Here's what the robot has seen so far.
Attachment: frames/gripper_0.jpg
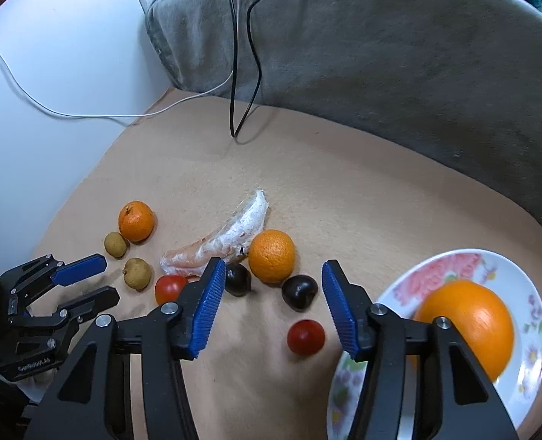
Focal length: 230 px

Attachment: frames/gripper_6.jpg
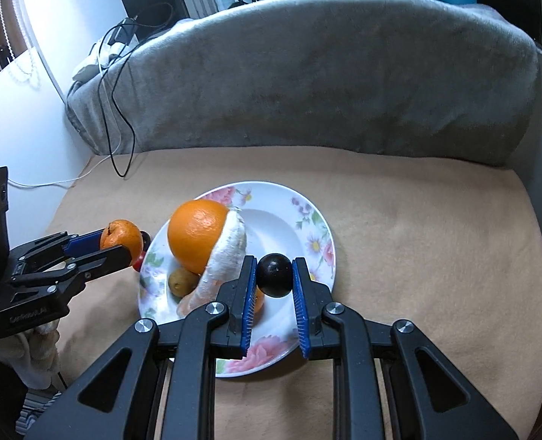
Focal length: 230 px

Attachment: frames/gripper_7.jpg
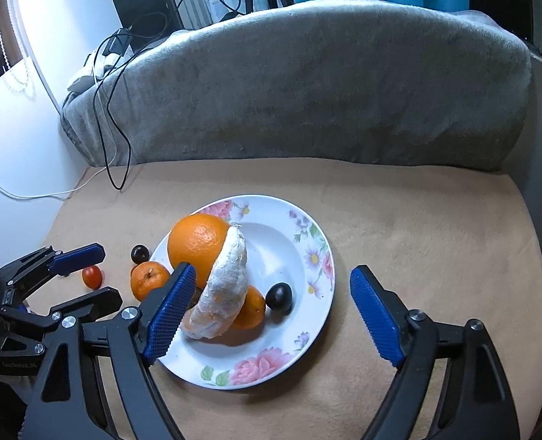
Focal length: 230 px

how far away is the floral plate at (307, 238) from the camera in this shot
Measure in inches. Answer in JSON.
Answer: {"answer_in": 7.5}
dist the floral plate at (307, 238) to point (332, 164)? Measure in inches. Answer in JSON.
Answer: {"answer_in": 5.0}
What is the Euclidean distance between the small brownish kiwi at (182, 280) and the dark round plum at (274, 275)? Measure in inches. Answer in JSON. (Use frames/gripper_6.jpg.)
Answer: {"answer_in": 4.2}
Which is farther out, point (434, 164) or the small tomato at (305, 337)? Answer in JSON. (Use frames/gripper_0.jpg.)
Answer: {"answer": "point (434, 164)"}
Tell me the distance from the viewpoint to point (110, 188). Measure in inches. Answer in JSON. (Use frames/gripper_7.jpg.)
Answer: {"answer_in": 14.9}
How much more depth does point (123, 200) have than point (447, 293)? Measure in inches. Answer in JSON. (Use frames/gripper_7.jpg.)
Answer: {"answer_in": 7.6}
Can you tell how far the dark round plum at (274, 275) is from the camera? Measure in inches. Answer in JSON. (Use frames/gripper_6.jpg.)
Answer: {"answer_in": 4.6}
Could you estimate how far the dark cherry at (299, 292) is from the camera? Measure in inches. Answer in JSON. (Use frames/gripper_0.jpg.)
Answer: {"answer_in": 5.7}
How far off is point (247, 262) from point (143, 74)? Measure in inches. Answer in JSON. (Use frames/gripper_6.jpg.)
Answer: {"answer_in": 12.3}
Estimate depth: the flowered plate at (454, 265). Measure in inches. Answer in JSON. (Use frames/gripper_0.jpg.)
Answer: {"answer_in": 4.6}
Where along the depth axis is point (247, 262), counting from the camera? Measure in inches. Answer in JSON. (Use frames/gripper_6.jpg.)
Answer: {"answer_in": 4.5}
